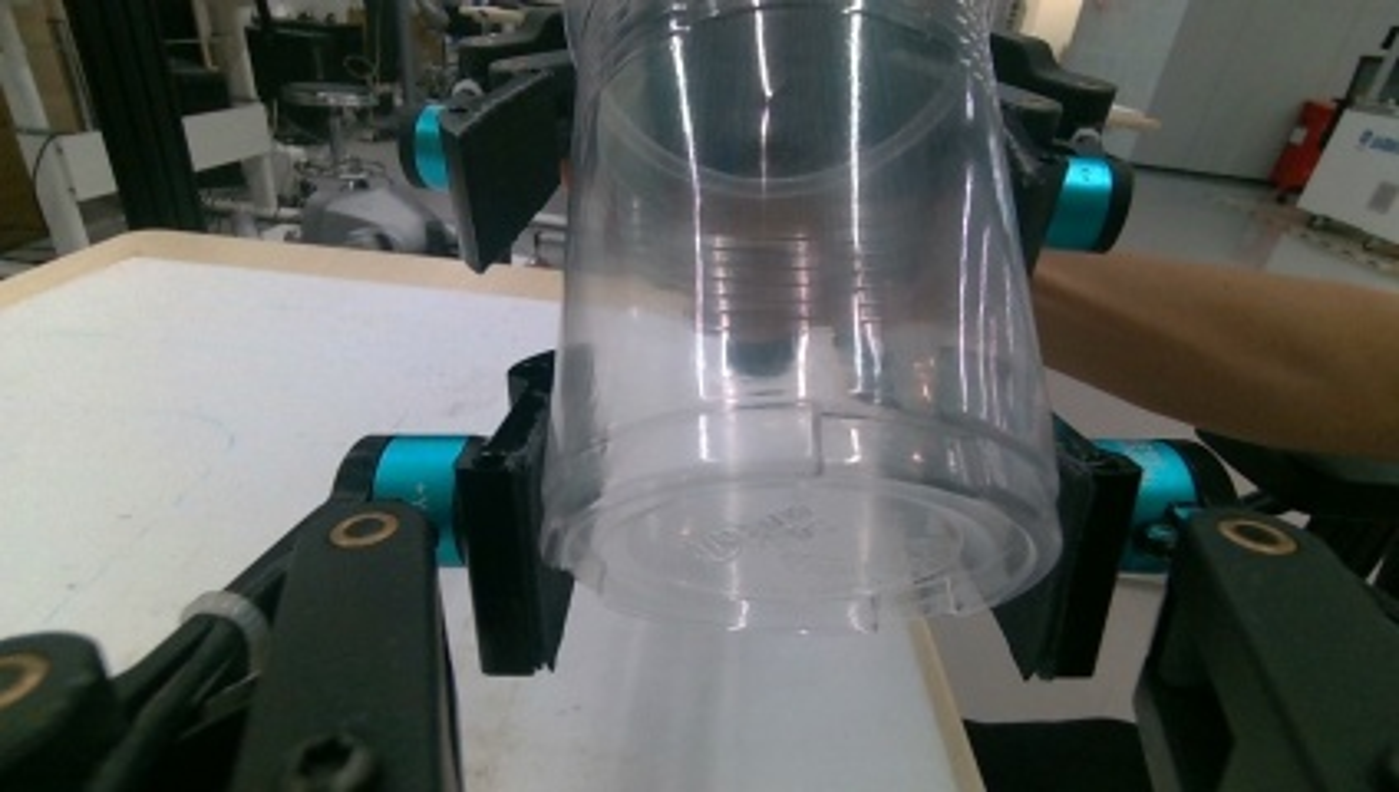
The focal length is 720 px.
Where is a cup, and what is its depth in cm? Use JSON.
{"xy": [800, 364], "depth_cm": 7.2}
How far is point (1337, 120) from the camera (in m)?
4.26
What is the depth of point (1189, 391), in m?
0.31
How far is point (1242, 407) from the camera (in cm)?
30.7
